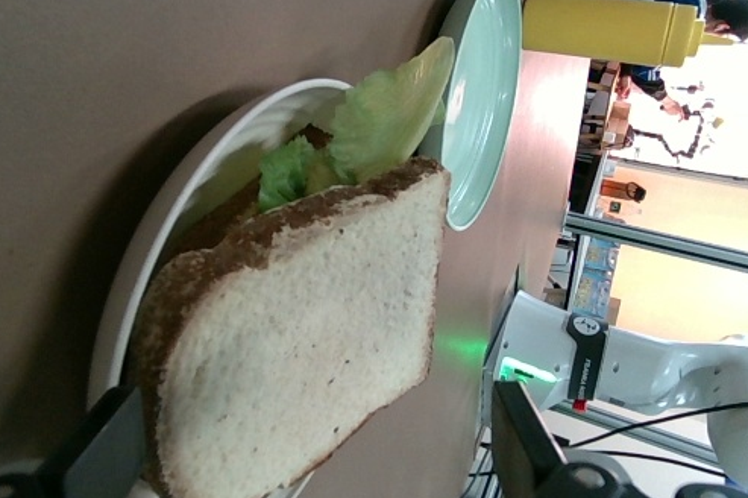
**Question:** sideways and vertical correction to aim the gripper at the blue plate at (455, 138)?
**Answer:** Adjust 8.9 cm right and 6.1 cm up.

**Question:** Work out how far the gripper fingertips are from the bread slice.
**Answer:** Close to 3.3 cm.

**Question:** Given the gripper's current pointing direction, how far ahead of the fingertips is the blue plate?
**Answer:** Still 32.4 cm.

